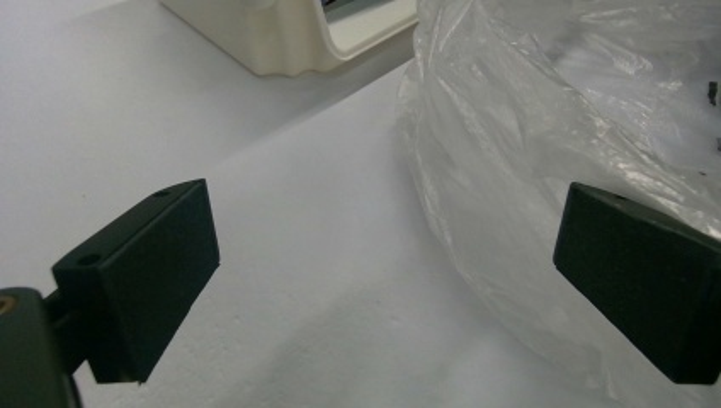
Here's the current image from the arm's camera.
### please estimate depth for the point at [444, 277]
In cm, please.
15.9

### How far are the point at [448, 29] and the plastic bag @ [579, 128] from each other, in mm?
56

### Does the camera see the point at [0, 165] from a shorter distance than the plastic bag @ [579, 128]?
Nope.

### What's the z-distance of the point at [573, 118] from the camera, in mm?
92

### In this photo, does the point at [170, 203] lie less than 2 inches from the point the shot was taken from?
Nope.

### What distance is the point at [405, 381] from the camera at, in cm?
13.3

